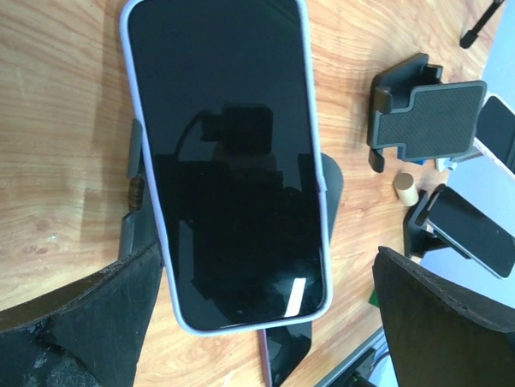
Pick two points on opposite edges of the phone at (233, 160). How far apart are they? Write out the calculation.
True span ~ 7.4 cm
Edge pixels: (146, 170), (319, 152)
Span in the image = sqrt((319 - 146)**2 + (170 - 152)**2) = 174 px
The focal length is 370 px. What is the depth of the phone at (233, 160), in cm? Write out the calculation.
Distance from the camera = focal length * true span / span in the image = 370 * 7.4 / 174 = 15.7 cm
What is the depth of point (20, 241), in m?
0.150
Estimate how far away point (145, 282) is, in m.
0.130
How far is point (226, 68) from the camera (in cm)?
15.0
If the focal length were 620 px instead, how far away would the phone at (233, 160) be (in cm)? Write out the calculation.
Distance from the camera = focal length * true span / span in the image = 620 * 7.4 / 174 = 26.4 cm
